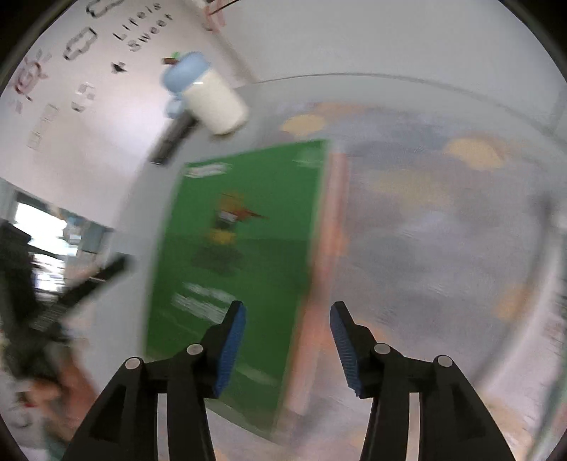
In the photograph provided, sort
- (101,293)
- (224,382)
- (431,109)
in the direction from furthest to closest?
(101,293) → (431,109) → (224,382)

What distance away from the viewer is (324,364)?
139 millimetres

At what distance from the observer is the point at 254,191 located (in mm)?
165

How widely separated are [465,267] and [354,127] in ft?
0.55

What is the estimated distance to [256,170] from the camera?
170 millimetres

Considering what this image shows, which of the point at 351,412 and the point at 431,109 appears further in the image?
the point at 431,109

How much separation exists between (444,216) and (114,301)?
0.48 metres

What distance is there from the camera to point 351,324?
94mm

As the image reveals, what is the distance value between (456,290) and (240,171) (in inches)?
7.62

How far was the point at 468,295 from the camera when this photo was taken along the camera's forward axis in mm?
110

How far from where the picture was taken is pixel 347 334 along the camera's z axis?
0.09 meters

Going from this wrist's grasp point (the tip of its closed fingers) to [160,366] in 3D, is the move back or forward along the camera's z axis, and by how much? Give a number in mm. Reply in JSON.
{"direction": "back", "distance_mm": 60}

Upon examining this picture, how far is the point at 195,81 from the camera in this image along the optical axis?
19.1 centimetres

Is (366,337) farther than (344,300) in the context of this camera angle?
No

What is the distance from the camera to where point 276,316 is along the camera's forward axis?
0.13m

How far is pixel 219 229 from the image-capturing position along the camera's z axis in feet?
0.55

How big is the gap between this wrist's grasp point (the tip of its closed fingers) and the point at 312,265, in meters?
0.03

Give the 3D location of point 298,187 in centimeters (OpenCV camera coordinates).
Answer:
(0.9, -4.4, 14.9)

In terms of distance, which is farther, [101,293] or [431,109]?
[101,293]

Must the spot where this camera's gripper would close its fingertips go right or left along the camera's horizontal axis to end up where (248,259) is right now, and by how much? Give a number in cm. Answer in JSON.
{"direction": "left", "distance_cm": 2.7}

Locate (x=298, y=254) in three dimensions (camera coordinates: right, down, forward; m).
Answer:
(0.008, 0.002, 0.137)

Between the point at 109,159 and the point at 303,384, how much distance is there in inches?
54.85

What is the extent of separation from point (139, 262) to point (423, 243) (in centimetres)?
35.8

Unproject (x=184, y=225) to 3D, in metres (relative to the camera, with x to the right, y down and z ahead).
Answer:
(-0.094, -0.023, 0.187)

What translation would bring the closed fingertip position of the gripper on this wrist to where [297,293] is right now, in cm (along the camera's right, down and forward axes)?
(0.6, -1.0, 0.2)

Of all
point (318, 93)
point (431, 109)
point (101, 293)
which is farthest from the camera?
point (101, 293)

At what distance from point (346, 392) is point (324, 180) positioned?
15.0 centimetres
